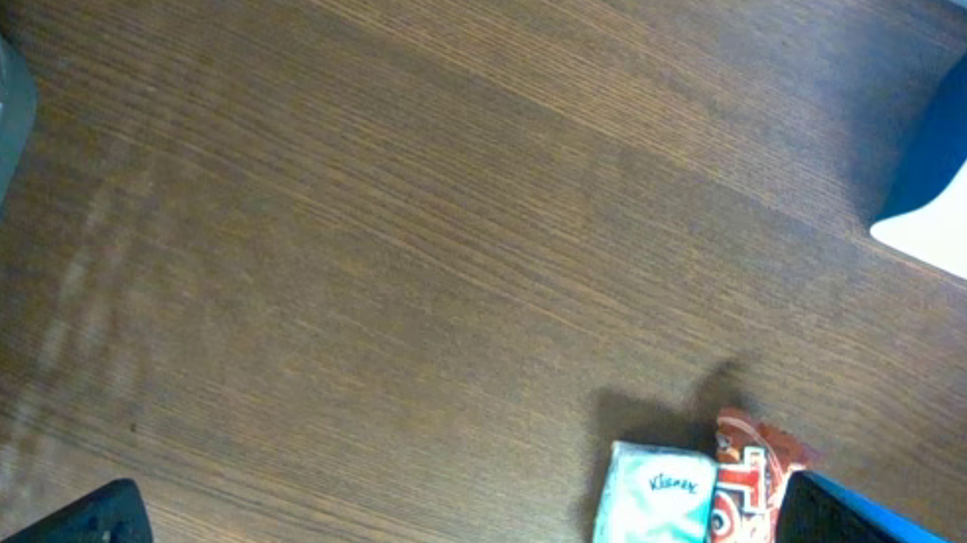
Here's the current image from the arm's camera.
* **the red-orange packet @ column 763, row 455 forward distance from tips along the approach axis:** 7.5in
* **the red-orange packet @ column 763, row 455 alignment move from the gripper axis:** 6.1in right / 6.1in down
